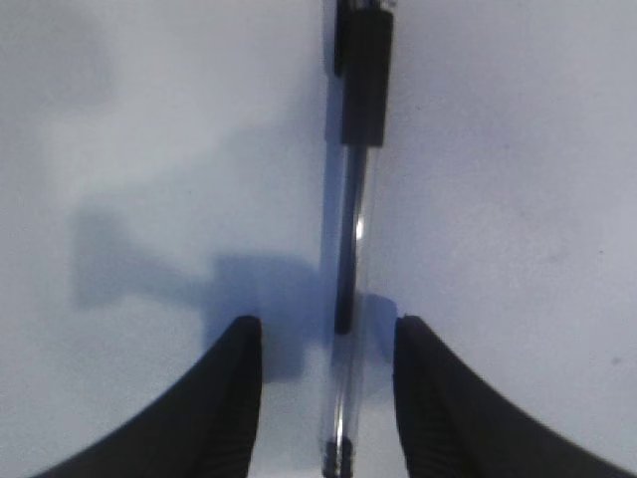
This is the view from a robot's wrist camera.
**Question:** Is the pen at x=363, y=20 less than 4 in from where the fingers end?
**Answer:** Yes.

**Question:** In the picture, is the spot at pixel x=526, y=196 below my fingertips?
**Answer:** No.

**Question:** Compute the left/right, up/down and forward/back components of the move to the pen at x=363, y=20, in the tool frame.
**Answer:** Right 0.3 in, then up 3.0 in, then forward 0.7 in.

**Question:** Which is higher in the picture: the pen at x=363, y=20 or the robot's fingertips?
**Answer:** The pen at x=363, y=20.

